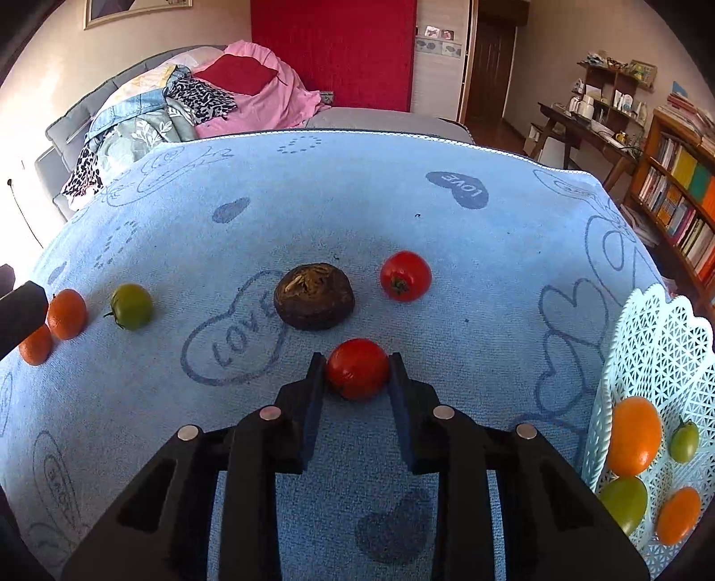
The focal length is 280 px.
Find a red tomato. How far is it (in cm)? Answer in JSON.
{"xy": [358, 374], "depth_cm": 10.8}
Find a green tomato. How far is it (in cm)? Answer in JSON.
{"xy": [131, 306], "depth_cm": 12.6}
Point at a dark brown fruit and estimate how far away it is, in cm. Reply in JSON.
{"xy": [314, 296], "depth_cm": 13.1}
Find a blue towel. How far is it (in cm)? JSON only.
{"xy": [313, 201], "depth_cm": 22.0}
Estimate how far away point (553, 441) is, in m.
0.097
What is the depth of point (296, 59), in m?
2.008
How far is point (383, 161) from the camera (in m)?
0.280
